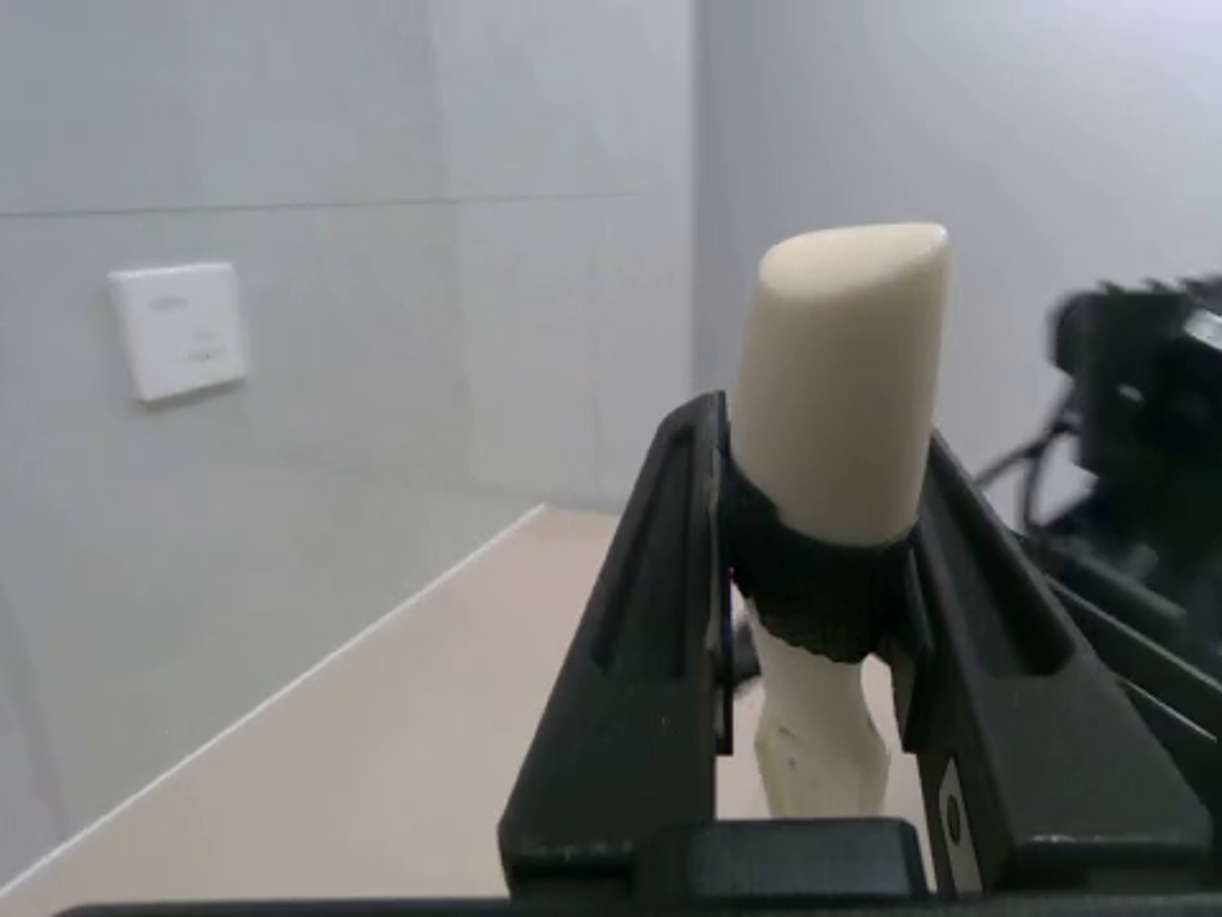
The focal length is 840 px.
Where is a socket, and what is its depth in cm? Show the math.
Location: (179, 332)
Edges: (170, 267), (197, 391)
Apparent size = √((197 − 170)² + (391 − 267)²) = 127 px
True size ≈ 8.8 cm
Distance from the camera = focal length × true size / apparent size = 840 × 8.8 / 127 = 58.2 cm
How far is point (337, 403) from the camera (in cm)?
74.9
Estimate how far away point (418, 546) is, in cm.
91.0
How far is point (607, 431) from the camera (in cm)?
131.8
